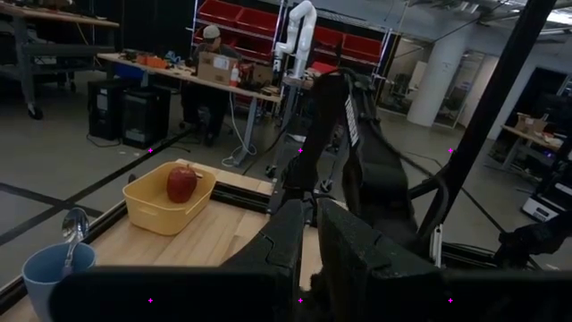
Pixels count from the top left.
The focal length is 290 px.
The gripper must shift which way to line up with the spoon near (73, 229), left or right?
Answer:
left
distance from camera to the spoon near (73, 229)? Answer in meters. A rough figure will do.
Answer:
0.41
